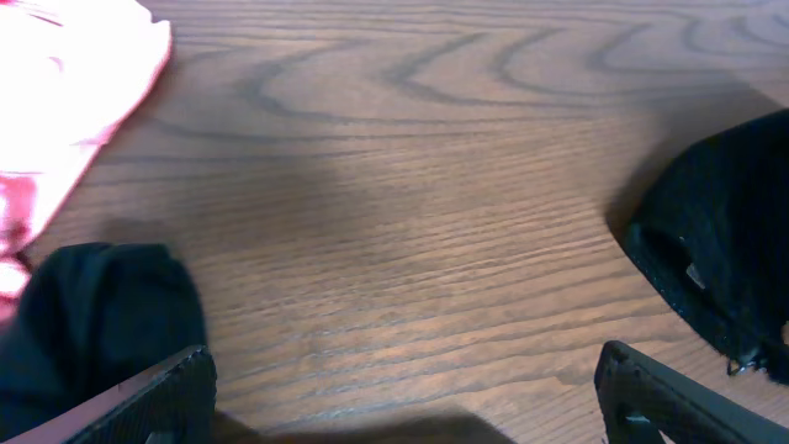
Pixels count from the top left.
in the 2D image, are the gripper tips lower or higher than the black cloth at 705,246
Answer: lower
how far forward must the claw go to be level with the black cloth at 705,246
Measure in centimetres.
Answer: 18.0 centimetres
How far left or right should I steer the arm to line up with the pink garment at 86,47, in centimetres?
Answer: left by 19.4 centimetres
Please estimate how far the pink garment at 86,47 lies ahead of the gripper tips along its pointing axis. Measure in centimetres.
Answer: 19.9 centimetres
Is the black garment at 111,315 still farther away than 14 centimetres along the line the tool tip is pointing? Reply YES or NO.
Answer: NO
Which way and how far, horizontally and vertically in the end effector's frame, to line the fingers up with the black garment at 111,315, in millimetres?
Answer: left by 125 millimetres / down by 40 millimetres
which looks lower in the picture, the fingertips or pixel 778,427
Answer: pixel 778,427
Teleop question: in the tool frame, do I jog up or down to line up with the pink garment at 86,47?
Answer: up
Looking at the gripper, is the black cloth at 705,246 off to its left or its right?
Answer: right
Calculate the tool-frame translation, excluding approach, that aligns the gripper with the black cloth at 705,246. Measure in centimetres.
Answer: right by 22.3 centimetres / down by 6.9 centimetres
